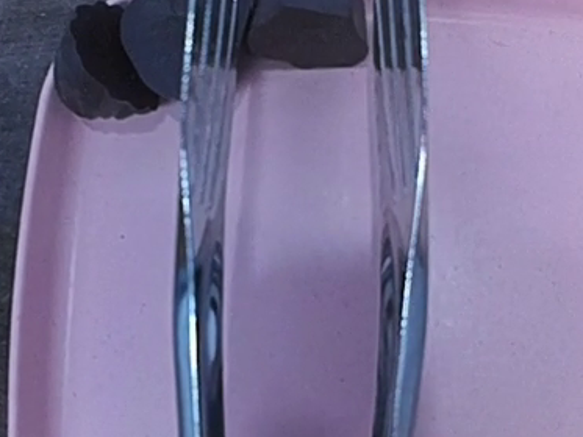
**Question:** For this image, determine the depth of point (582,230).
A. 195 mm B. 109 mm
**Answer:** B.

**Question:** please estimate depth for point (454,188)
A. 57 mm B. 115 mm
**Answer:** B.

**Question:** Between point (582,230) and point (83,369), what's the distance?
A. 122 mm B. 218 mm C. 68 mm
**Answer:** A.

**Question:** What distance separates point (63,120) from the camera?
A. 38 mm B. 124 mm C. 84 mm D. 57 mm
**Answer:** B.

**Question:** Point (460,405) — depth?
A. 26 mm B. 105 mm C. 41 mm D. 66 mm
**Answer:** B.

